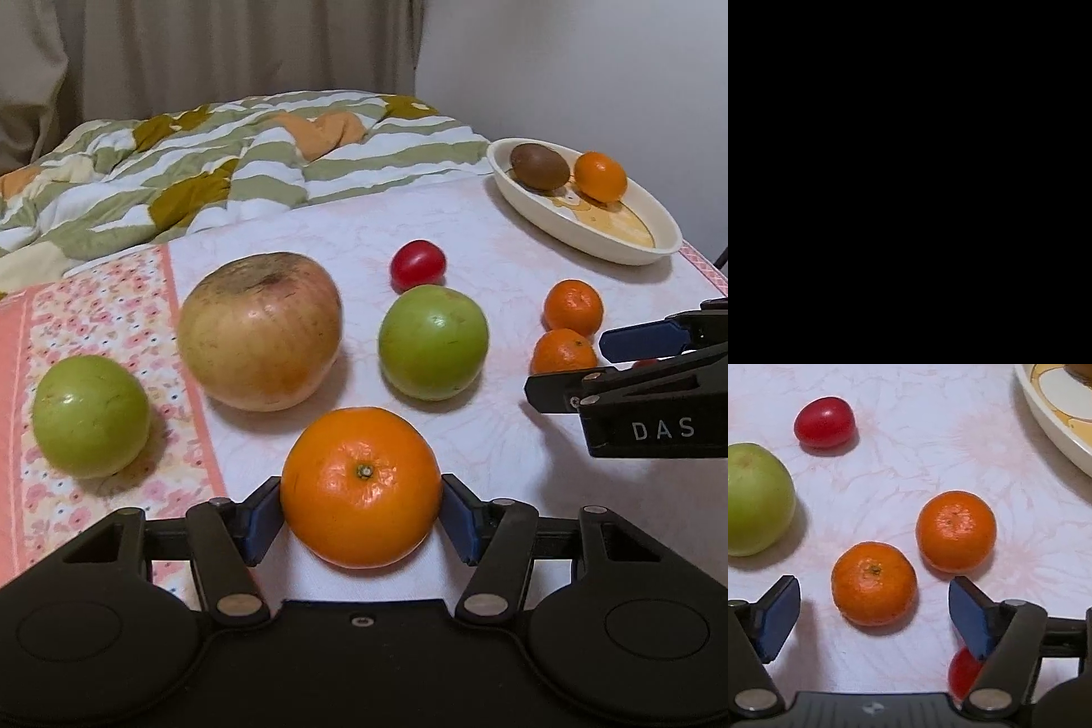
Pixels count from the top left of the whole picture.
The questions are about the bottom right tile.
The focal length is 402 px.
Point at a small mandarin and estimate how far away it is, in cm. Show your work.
Position in the image: (875, 583)
Edges: (869, 541), (879, 627)
Span in pixels = √((879 - 869)² + (627 - 541)²) = 87 px
True span ≈ 3.7 cm
Distance from the camera = focal length × true span / span in pixels = 402 × 3.7 / 87 = 17.1 cm
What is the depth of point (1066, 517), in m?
0.203
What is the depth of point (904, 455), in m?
0.230
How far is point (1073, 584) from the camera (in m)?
0.180
